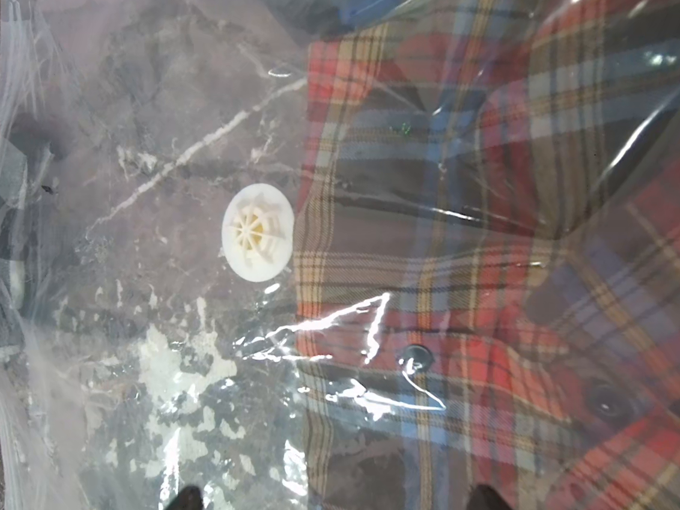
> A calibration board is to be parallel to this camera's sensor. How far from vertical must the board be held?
65°.
